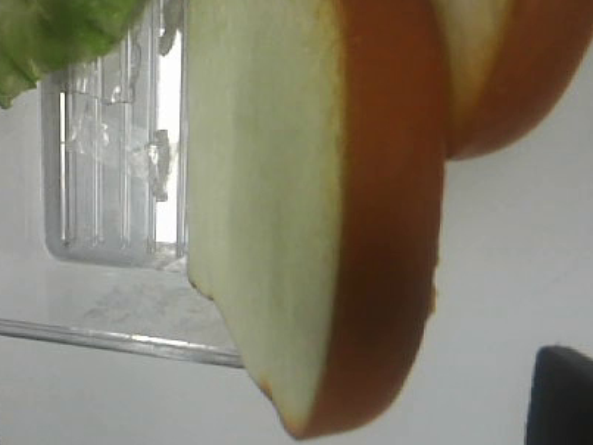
- Guess how far the point at (86, 246) is from the lens. Answer in a sentence.
- I'd estimate 27.5 centimeters.
- Guess how far the point at (164, 137) is from the lens. Answer in a sentence.
- I'd estimate 26.0 centimeters.
- Guess how far the point at (140, 33) is from the lens. Answer in a sentence.
- I'd estimate 25.2 centimeters.
- Guess how far the point at (492, 192) is from the lens. Answer in a sentence.
- I'd estimate 25.2 centimeters.
